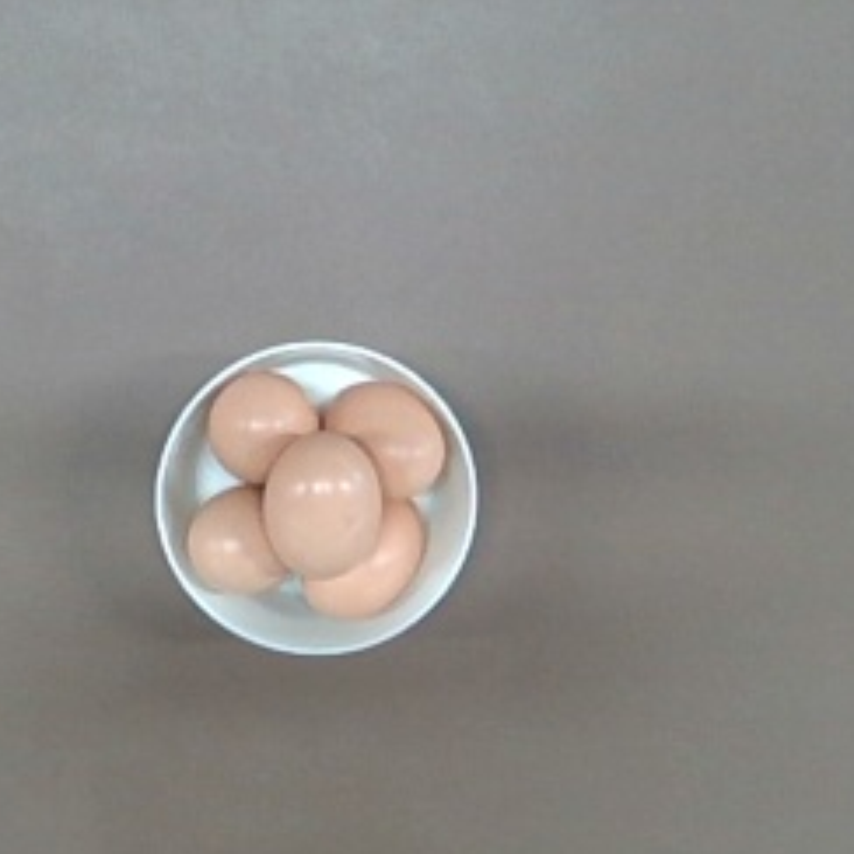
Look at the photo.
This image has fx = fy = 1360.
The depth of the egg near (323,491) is 47.7 centimeters.
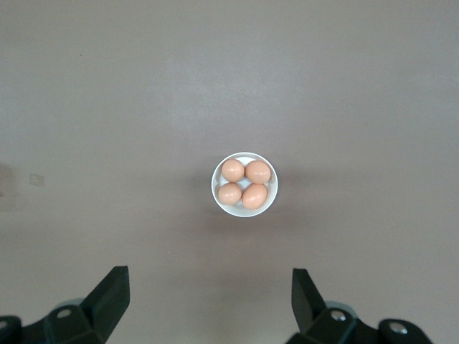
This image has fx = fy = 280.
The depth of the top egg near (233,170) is 49.1 centimeters.
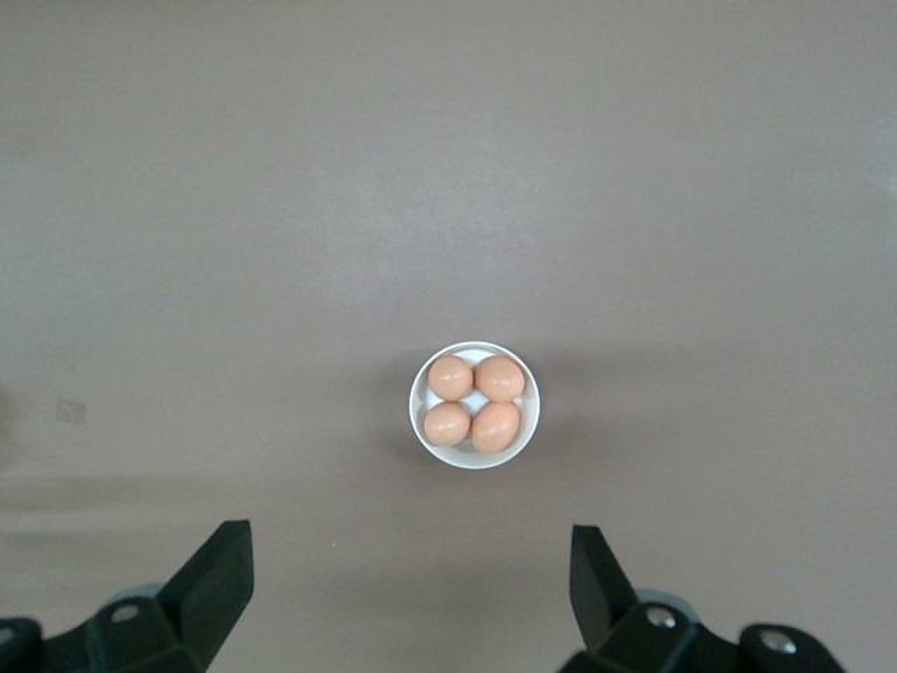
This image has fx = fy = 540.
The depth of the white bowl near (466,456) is 50.9 centimeters.
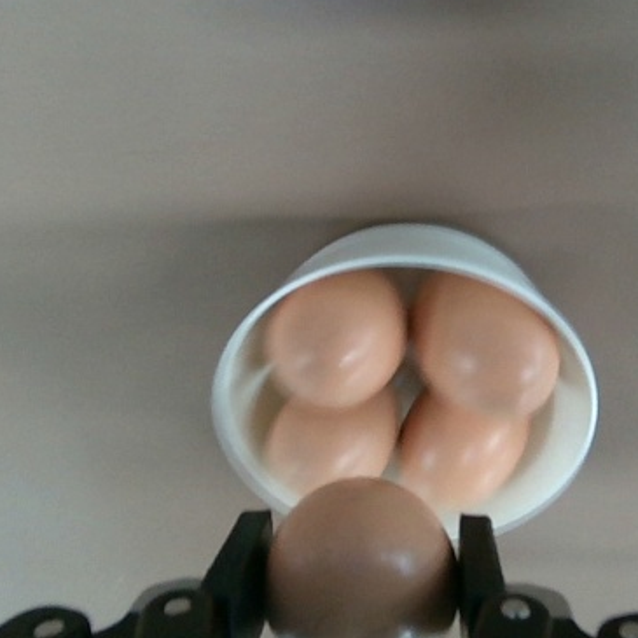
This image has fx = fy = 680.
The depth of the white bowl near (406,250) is 19.9 centimeters.
